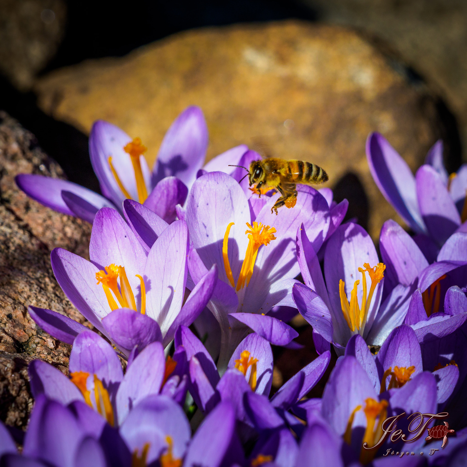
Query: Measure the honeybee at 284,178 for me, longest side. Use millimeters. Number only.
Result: 16
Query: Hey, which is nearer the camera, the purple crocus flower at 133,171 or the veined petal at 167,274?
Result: veined petal
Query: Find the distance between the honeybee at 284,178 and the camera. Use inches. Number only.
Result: 4.0
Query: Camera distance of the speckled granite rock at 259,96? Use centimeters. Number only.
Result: 15.2
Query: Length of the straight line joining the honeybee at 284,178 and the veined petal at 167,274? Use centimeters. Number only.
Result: 2.5
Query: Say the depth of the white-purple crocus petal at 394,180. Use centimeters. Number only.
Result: 13.0
